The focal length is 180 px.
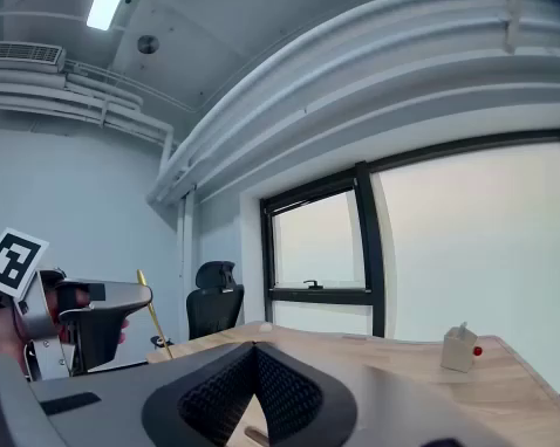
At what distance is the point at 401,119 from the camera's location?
0.805 meters

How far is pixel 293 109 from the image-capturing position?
0.928m

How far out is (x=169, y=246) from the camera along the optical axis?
167.8 centimetres

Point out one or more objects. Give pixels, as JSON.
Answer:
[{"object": "spoon", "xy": [152, 314]}, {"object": "red knob", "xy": [478, 351]}]

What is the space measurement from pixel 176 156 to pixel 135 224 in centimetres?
89.1

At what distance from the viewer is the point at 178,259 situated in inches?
59.77

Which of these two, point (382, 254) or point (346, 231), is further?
point (346, 231)

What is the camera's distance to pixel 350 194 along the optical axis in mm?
1235

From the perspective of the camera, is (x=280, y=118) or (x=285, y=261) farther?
(x=285, y=261)

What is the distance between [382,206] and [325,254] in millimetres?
506

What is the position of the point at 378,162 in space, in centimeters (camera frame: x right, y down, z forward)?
(64.2, -41.2, 109.6)

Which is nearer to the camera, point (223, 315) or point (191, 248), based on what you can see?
point (223, 315)

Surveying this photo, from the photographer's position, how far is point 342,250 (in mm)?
1195

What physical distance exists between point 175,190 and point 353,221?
5.244ft

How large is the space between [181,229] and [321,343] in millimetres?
1576

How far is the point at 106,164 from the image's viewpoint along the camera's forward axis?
131.8 centimetres

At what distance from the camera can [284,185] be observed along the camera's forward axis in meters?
1.413

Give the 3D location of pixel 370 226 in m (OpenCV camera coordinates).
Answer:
(0.550, 0.006, 1.036)
